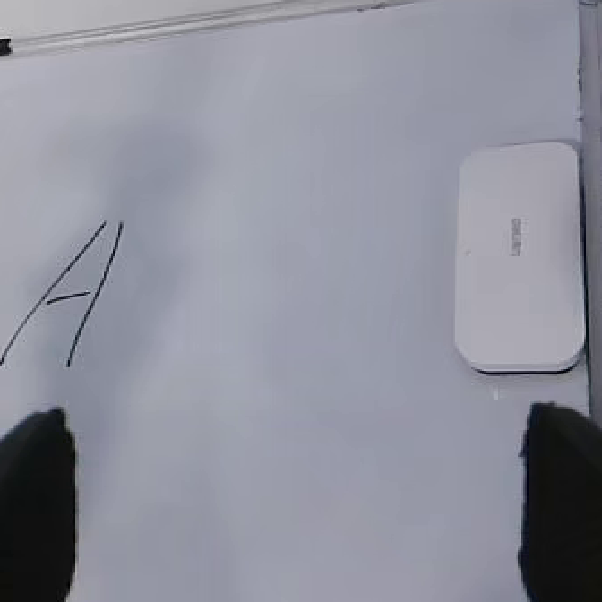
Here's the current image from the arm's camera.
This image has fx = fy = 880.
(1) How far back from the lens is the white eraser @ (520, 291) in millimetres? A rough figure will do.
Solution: 454 mm
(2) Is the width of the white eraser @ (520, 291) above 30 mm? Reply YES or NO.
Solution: YES
